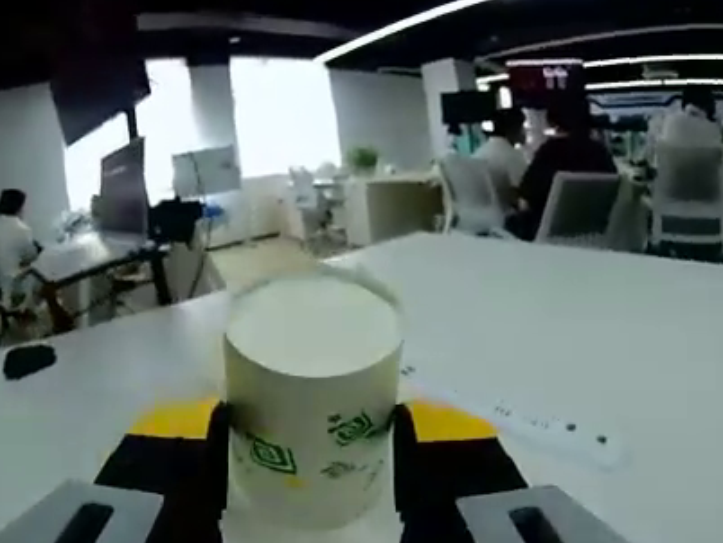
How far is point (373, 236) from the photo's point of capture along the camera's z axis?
410.3cm

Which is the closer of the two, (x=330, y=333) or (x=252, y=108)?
(x=330, y=333)

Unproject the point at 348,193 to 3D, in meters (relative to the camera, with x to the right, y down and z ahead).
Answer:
(-0.145, -0.887, 4.265)

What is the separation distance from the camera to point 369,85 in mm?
5780

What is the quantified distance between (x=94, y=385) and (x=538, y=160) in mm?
1972

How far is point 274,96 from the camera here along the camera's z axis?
482.9cm

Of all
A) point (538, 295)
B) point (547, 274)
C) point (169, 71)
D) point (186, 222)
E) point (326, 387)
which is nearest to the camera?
point (326, 387)

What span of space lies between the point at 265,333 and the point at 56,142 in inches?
188.52

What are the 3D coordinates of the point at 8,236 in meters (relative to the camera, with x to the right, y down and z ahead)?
(-2.524, -0.181, 1.855)

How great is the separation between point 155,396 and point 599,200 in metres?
1.762

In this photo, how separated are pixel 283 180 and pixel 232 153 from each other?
796 mm

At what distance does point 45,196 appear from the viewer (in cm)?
314.8

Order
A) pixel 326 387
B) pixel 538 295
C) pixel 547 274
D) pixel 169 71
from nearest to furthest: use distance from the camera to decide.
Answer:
1. pixel 326 387
2. pixel 538 295
3. pixel 547 274
4. pixel 169 71

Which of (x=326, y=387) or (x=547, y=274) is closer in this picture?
(x=326, y=387)

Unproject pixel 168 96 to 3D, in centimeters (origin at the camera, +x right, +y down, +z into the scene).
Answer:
(-240.8, -220.7, 399.1)

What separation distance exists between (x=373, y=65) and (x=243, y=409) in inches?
264.77

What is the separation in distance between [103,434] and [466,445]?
1.271 feet

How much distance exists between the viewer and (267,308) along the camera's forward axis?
112 millimetres

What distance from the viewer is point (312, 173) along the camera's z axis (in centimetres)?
459.9

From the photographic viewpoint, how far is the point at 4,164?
8.951 feet

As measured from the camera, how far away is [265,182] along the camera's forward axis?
4851mm

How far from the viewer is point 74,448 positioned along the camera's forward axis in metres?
0.276

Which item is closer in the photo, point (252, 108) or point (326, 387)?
point (326, 387)
